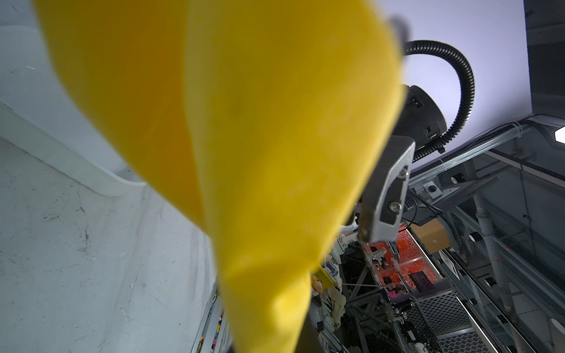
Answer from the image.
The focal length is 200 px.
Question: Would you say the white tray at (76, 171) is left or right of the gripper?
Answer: left

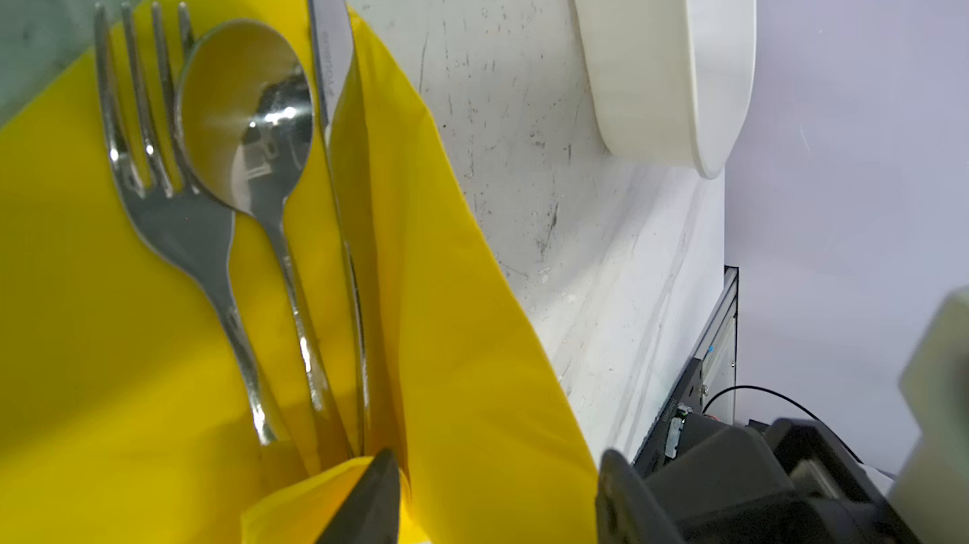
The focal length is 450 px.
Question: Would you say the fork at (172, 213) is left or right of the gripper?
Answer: left

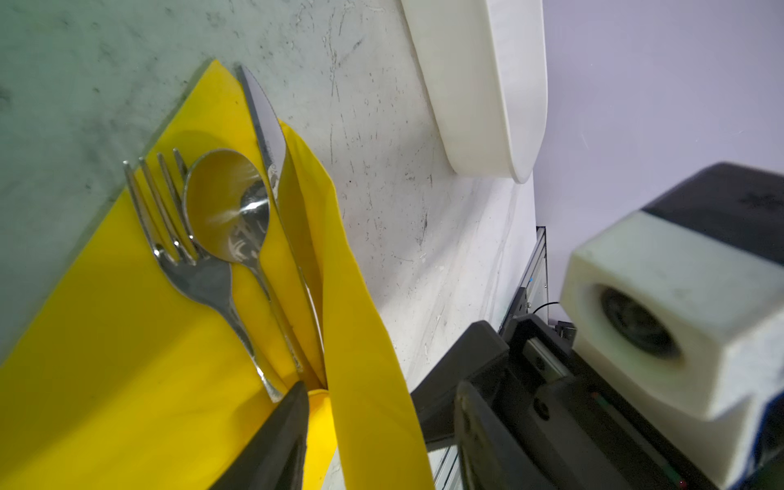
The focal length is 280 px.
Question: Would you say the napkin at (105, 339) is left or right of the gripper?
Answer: left

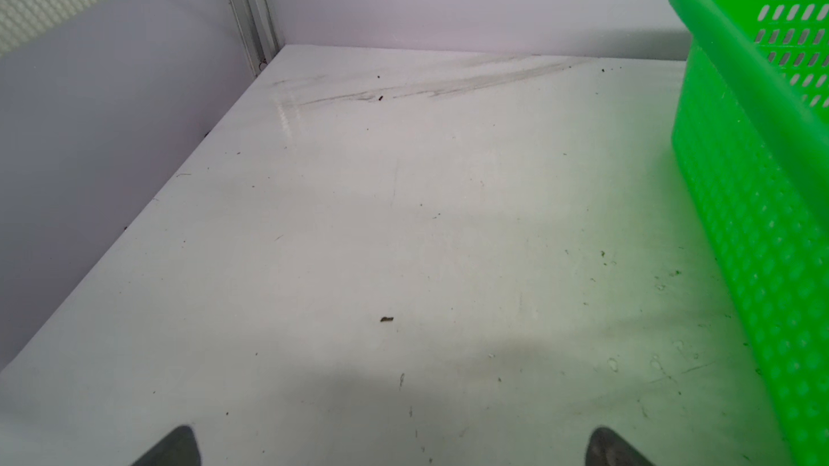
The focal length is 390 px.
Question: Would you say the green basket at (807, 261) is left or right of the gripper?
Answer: right

